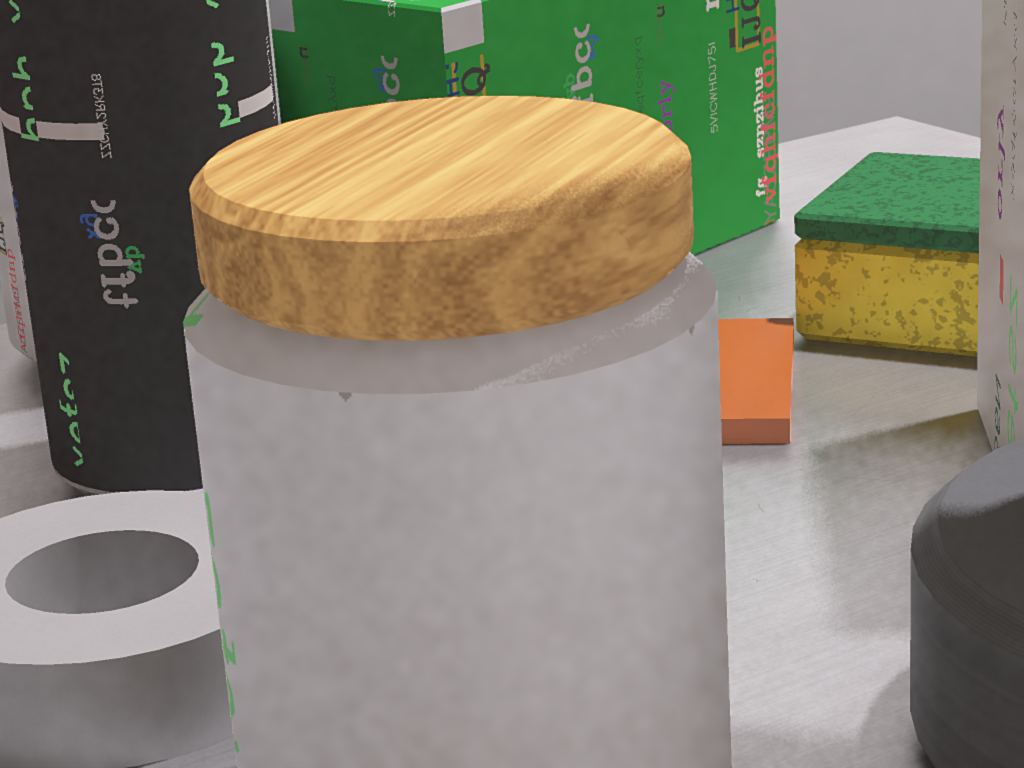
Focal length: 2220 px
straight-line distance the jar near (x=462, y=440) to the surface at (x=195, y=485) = 179 mm
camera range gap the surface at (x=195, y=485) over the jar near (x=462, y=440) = 170 mm
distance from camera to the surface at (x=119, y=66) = 404 mm
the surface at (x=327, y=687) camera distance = 282 mm
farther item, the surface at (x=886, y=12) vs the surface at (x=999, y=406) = the surface at (x=886, y=12)
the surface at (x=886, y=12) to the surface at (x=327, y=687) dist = 2465 mm
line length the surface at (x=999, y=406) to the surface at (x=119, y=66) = 178 mm
